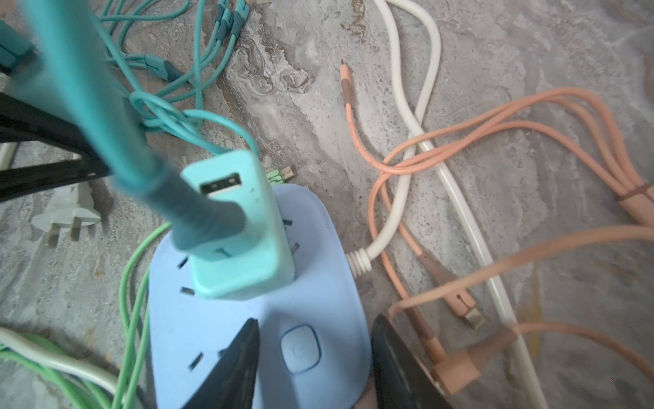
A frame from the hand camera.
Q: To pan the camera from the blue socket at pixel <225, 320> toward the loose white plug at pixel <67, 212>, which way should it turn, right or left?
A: left
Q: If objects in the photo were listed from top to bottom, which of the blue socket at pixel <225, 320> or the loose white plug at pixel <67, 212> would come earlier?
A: the loose white plug
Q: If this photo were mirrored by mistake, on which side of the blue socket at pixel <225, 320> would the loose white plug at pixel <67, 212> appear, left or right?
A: right
